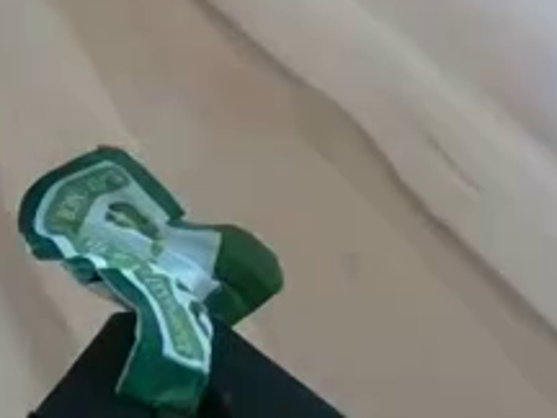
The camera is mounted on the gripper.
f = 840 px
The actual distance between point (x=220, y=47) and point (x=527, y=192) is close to 0.11 m.
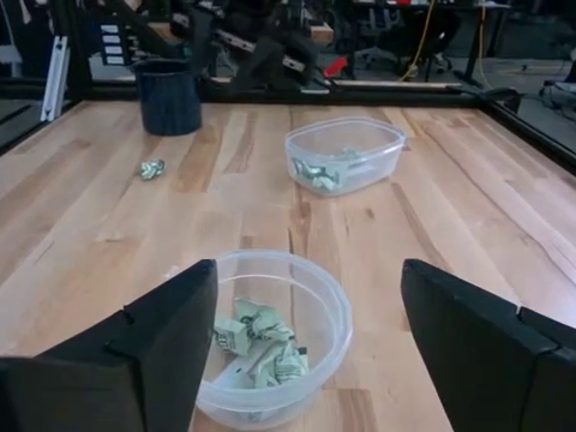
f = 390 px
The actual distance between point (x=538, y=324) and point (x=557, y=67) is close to 5.39 m.
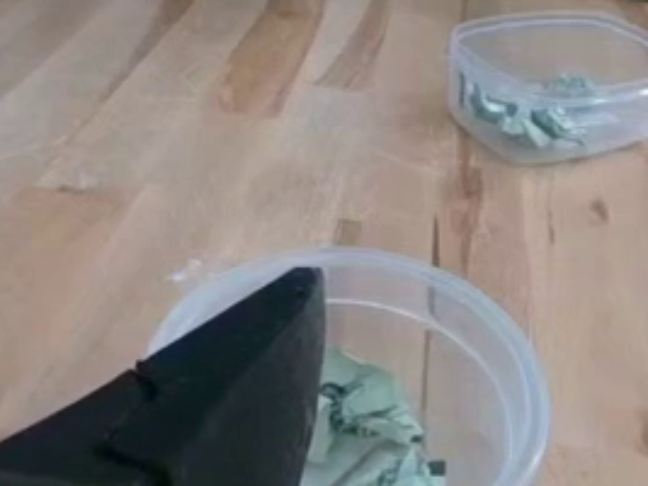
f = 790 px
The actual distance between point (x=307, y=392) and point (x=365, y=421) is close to 0.15 m.
